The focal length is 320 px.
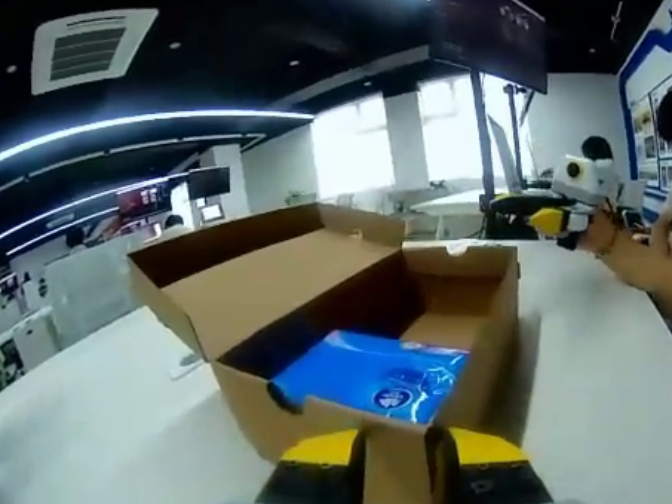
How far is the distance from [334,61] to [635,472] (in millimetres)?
4520

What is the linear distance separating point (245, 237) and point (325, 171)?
17.094 ft

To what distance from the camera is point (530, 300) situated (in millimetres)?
378

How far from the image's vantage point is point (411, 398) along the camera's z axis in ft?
0.52

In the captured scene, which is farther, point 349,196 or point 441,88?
point 349,196

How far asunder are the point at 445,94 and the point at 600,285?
4557mm

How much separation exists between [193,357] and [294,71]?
425.2cm

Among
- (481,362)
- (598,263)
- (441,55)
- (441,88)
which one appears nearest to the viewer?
(481,362)

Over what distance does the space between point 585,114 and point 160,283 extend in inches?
183.71

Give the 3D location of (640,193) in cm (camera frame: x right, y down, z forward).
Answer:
(327.3, -84.2, 218.9)

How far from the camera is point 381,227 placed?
431 mm

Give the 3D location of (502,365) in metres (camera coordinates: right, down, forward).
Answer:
(0.135, 0.092, 0.218)

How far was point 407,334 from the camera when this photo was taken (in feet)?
1.17

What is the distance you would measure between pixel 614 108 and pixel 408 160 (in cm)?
321.4

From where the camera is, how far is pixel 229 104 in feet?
13.66

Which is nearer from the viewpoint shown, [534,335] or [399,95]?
[534,335]

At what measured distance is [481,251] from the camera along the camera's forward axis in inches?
13.39

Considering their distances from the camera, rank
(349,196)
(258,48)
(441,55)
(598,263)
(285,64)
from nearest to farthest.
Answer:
(598,263), (441,55), (258,48), (285,64), (349,196)

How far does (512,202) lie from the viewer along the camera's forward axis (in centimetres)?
35.2

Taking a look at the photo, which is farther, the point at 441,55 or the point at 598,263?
the point at 441,55

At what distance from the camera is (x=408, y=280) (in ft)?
1.33

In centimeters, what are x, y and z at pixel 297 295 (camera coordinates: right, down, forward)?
(-3.5, 3.8, 27.8)

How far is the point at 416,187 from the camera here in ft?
15.06
